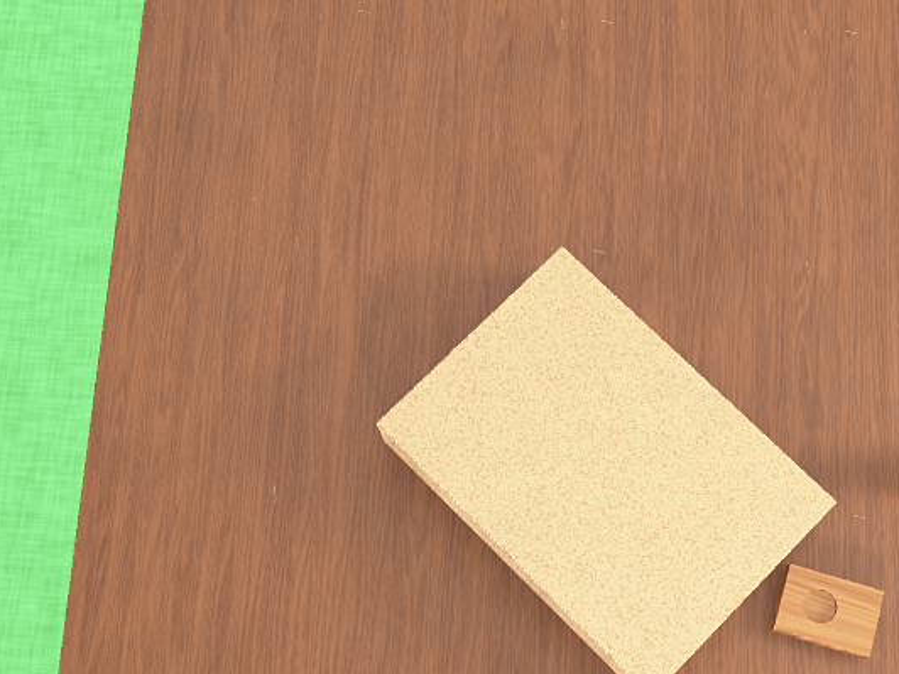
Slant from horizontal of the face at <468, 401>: 0 degrees
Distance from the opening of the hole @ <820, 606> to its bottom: 0.2 inches
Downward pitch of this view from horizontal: 73 degrees
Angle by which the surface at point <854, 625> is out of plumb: 90 degrees
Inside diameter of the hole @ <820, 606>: 0.9 inches
